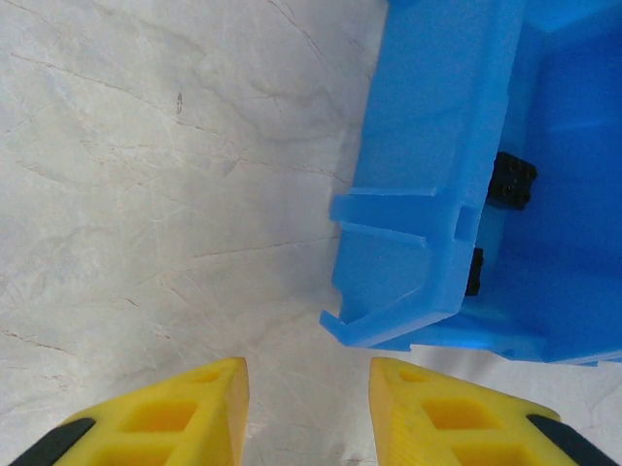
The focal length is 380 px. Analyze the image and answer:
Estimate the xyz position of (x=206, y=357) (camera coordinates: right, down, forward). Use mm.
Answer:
(-57, 71, 218)

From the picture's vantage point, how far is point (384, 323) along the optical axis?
157mm

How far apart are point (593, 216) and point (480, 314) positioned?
91 millimetres

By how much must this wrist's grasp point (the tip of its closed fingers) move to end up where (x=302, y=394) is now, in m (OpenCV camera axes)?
(-0.003, 0.067, 0.148)

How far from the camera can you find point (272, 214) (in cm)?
22.2

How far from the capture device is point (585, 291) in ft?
0.710

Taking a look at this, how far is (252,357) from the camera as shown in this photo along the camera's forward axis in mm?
227

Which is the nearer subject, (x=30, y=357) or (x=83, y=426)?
(x=83, y=426)

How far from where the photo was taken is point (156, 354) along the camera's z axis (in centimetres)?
20.8

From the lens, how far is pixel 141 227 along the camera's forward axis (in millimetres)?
199

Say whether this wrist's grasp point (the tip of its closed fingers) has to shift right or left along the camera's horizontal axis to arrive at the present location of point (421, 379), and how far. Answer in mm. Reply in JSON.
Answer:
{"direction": "right", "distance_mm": 23}

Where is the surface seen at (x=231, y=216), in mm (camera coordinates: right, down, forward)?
(-41, -10, 214)

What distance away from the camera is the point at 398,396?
71 millimetres

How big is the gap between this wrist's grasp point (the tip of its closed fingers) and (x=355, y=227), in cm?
10.8

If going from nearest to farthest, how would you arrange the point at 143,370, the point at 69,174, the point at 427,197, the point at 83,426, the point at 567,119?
1. the point at 83,426
2. the point at 427,197
3. the point at 69,174
4. the point at 143,370
5. the point at 567,119

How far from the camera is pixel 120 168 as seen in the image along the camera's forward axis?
19.2cm

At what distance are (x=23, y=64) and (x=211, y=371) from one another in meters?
0.179

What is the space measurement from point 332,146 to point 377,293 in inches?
3.87

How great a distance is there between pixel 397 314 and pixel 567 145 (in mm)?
186

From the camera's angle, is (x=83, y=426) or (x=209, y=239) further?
(x=209, y=239)

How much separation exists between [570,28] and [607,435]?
357mm

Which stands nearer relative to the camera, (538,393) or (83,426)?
(83,426)

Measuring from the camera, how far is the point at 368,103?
0.762ft

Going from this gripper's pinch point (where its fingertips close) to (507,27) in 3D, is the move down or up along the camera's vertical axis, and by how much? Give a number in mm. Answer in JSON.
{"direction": "up", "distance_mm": 105}

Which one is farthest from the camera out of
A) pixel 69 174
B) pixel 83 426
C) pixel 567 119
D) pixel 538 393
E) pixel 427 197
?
pixel 538 393

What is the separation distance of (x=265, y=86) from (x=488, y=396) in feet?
0.625

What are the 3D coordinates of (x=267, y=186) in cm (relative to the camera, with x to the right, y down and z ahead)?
(-2.2, -2.7, 21.9)
